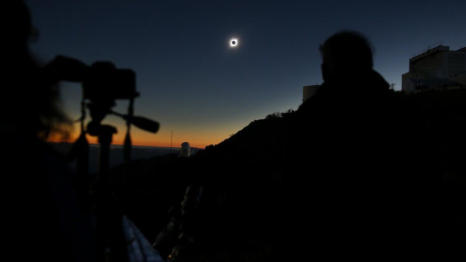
Looking through the camera, the camera is about 68 cm away.
The camera is separated from the spot at x=355, y=116 by 83 cm.
The spot at x=371, y=157 has a depth from the camera of 83 cm.
Measured from the camera, the spot at x=313, y=196 is 85 cm away.
